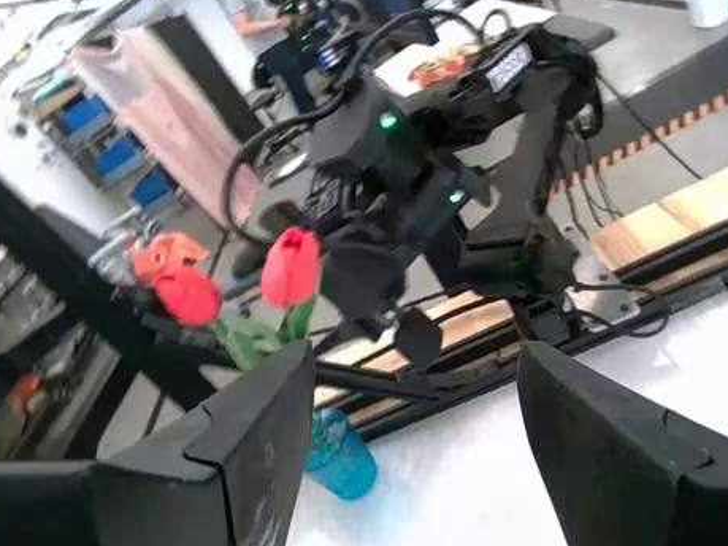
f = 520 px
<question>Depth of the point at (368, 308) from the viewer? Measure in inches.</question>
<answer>14.2</answer>
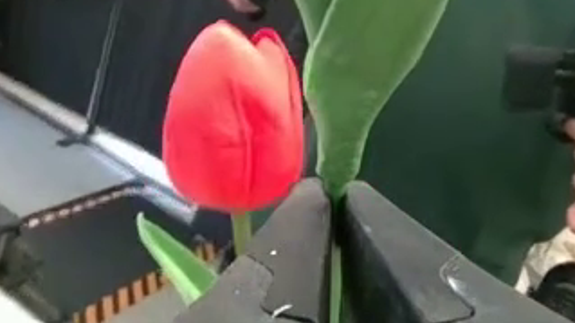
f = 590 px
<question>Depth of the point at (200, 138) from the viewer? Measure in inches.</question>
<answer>5.5</answer>
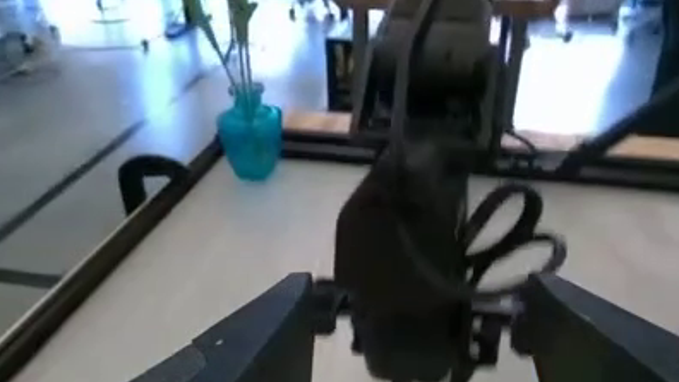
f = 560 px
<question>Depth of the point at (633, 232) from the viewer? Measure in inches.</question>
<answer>25.5</answer>
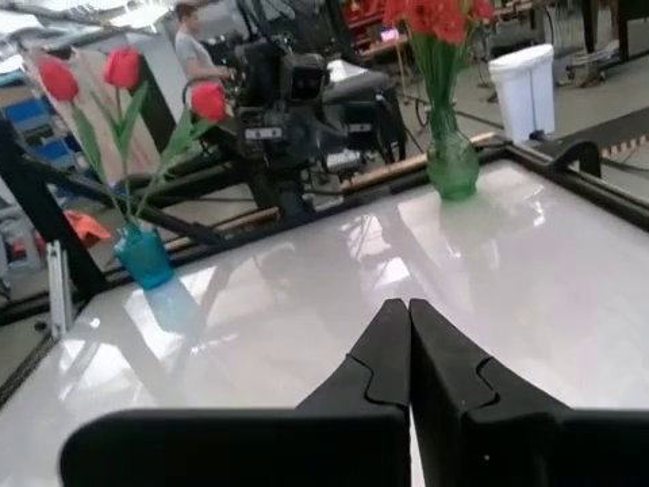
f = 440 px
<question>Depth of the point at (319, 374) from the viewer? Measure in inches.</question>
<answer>15.2</answer>
